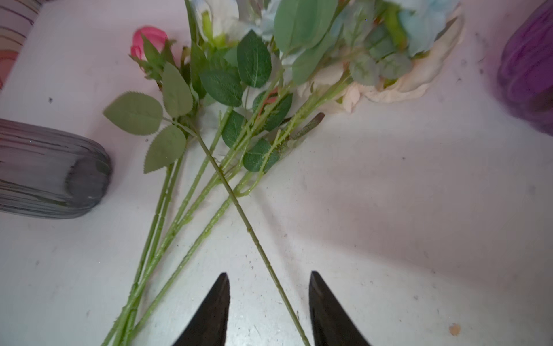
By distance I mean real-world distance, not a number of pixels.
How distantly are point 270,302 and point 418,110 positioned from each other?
20.9cm

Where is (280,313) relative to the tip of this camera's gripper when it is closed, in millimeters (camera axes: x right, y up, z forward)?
(14, -65, 74)

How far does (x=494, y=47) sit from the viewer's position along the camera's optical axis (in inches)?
6.60

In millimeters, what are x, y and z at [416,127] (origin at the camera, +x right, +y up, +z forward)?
(134, 37, 171)

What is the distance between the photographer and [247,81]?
7.10 inches

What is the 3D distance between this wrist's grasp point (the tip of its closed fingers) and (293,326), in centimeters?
10.3

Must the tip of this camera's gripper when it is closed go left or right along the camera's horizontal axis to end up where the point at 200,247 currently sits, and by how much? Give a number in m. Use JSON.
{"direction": "left", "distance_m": 0.067}

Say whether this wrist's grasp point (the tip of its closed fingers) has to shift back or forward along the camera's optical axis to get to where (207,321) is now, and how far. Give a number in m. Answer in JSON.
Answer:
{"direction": "back", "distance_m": 0.029}

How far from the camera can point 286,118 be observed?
180 mm

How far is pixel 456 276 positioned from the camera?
141mm

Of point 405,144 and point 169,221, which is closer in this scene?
point 405,144

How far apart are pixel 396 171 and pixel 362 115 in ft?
0.19

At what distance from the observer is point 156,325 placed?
0.20m

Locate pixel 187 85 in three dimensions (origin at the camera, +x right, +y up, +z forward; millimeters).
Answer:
(-83, 86, 205)

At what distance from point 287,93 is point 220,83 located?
0.06 meters

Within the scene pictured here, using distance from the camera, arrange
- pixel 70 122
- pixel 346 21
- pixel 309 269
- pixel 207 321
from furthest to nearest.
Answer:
1. pixel 70 122
2. pixel 309 269
3. pixel 346 21
4. pixel 207 321

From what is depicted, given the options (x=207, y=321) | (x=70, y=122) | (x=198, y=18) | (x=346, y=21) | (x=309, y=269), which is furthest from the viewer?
(x=70, y=122)

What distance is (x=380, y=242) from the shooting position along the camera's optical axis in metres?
0.16

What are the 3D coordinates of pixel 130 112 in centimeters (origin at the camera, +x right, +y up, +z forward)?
(-14.8, 6.2, 21.4)

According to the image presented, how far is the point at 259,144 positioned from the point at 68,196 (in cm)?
23.1

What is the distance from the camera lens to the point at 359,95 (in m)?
0.17

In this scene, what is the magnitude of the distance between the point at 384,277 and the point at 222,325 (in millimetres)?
136

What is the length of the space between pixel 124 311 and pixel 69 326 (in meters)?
0.11

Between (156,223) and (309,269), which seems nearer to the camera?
(309,269)

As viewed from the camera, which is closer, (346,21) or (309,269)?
(346,21)

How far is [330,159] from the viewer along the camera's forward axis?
0.611 feet

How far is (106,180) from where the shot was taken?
0.26 m
